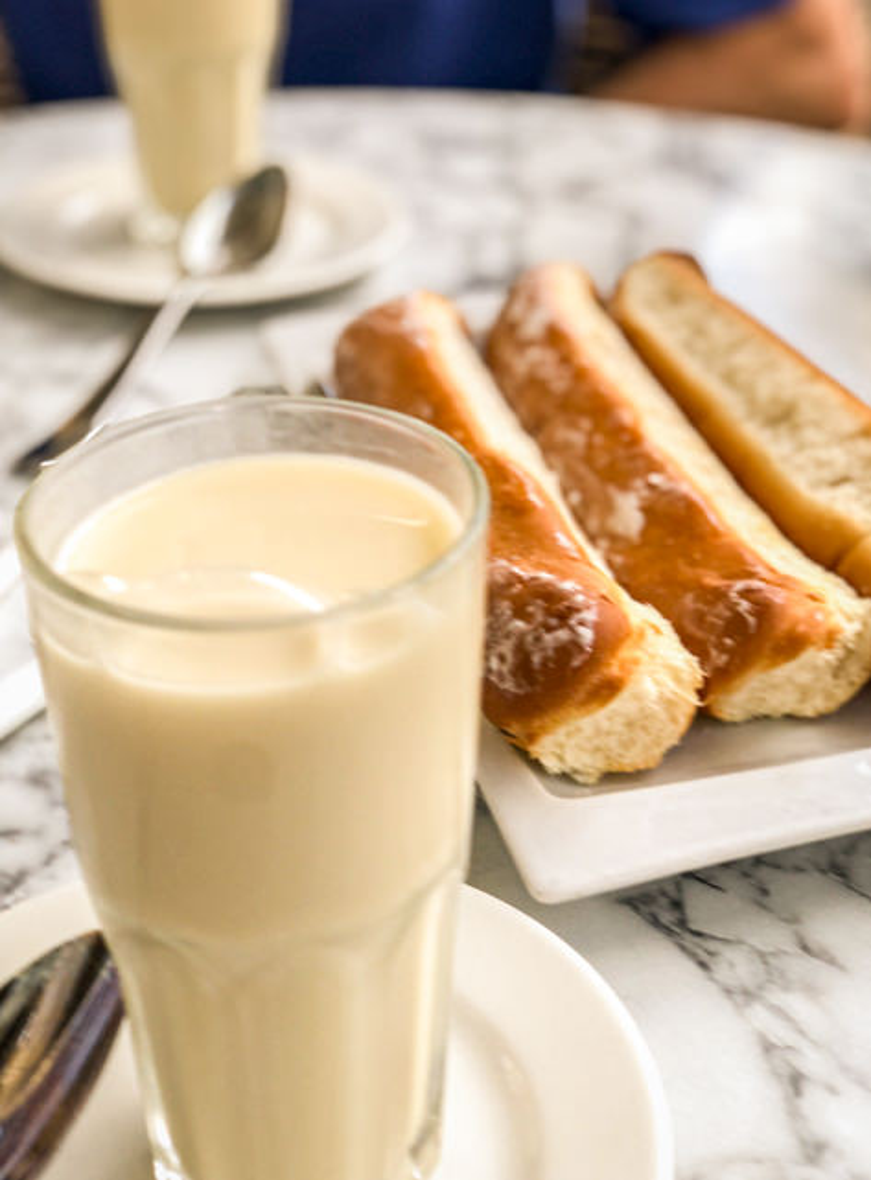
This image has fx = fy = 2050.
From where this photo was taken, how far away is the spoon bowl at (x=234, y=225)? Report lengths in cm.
About 76.6 cm
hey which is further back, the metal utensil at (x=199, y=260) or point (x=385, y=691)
The metal utensil at (x=199, y=260)
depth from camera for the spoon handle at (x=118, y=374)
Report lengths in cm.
About 67.9 cm
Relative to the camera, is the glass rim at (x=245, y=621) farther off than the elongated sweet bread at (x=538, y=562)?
Nope
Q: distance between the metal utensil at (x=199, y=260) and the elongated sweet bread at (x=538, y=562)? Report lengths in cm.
About 26.9 cm
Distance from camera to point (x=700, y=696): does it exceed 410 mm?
Yep
